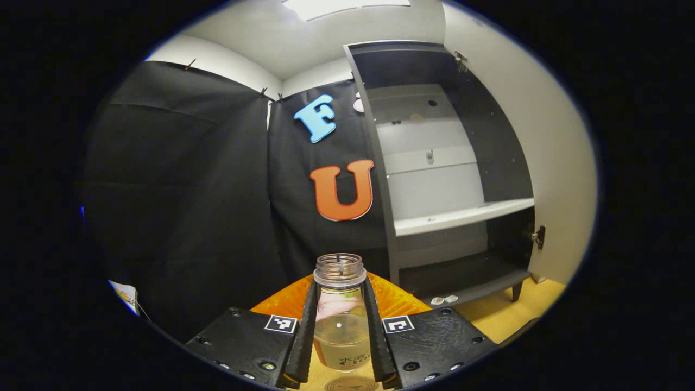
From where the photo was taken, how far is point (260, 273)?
0.678 meters

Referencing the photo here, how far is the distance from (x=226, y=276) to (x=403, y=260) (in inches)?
28.30

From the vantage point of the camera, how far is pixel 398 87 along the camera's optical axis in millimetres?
553

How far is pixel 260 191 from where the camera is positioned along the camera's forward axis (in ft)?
2.555

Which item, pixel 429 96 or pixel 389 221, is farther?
pixel 429 96

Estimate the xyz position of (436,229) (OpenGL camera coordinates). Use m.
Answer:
(0.143, -0.059, -0.246)

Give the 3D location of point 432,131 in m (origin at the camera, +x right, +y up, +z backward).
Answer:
(0.299, 0.256, -0.511)

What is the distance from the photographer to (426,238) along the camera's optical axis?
1.547 ft

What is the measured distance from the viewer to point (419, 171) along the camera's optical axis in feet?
1.692

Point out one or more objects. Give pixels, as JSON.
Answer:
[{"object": "bottle", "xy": [339, 310]}, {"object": "desk", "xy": [522, 310]}]

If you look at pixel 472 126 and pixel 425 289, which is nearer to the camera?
pixel 425 289

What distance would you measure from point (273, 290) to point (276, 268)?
0.135 m

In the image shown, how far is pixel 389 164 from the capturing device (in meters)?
0.538

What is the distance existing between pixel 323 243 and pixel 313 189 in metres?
0.294

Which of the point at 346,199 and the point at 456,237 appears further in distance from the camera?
the point at 346,199

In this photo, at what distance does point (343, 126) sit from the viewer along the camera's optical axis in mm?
833

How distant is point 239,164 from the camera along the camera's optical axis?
70.5 cm

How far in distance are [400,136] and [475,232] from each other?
441 millimetres
